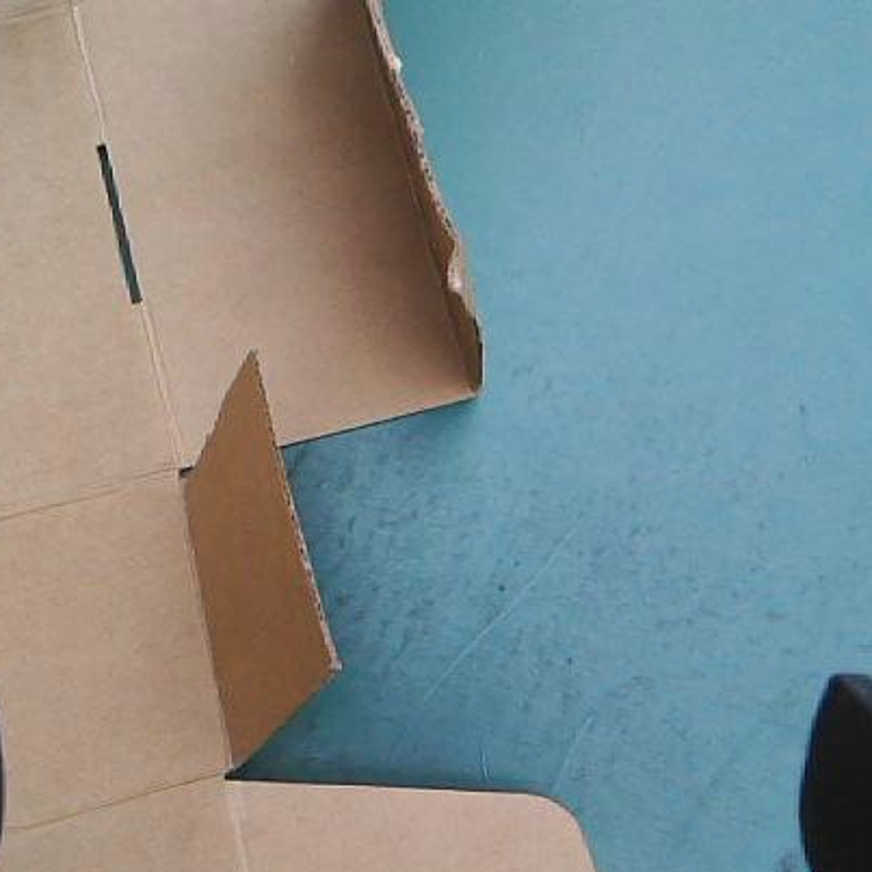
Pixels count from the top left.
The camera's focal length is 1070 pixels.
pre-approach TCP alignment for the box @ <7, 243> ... 13.3 centimetres to the left; 1.5 centimetres up.
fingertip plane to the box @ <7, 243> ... 27.1 centimetres.
